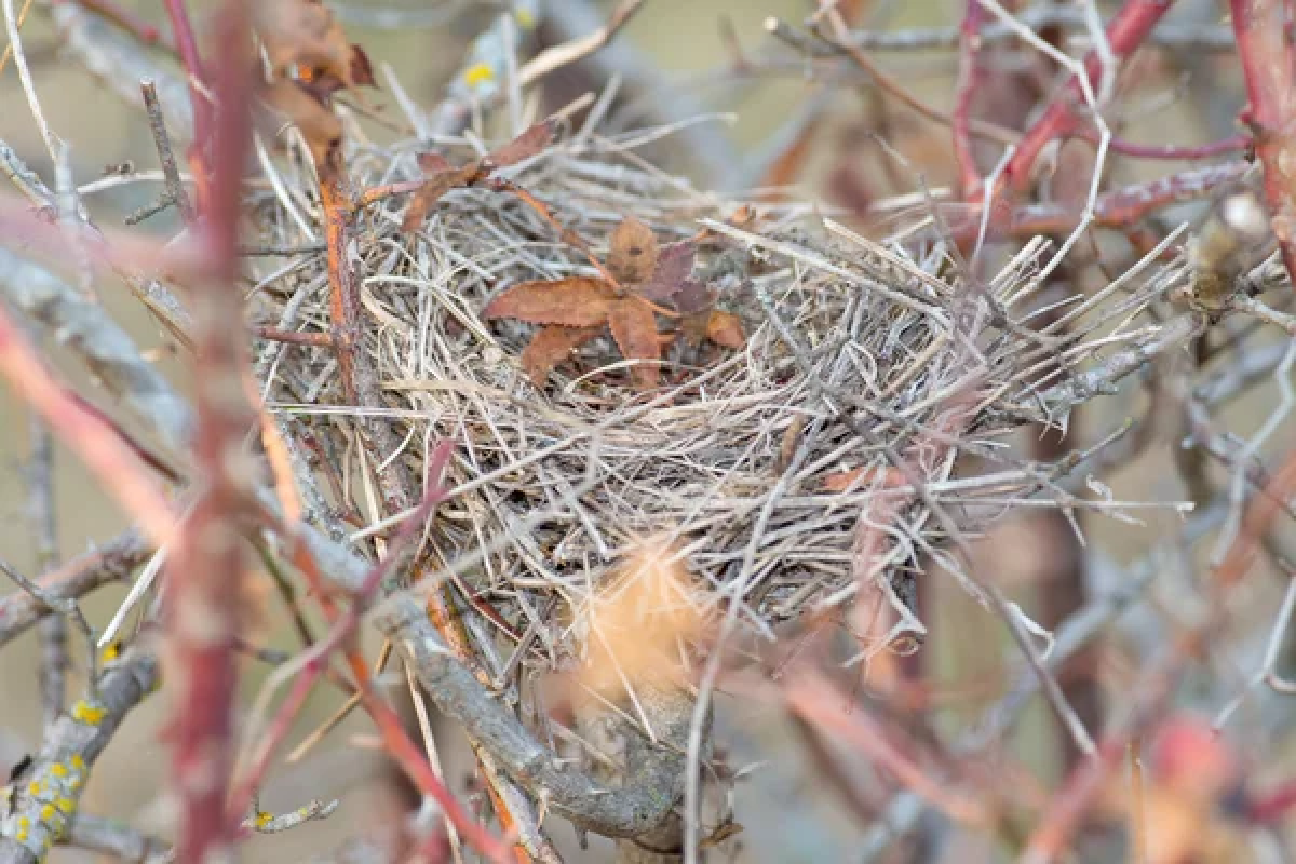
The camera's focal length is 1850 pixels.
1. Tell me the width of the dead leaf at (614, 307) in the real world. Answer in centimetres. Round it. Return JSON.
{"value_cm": 3}
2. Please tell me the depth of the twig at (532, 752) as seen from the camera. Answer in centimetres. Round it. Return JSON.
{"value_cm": 25}
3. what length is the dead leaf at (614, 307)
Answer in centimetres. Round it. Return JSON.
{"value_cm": 6}
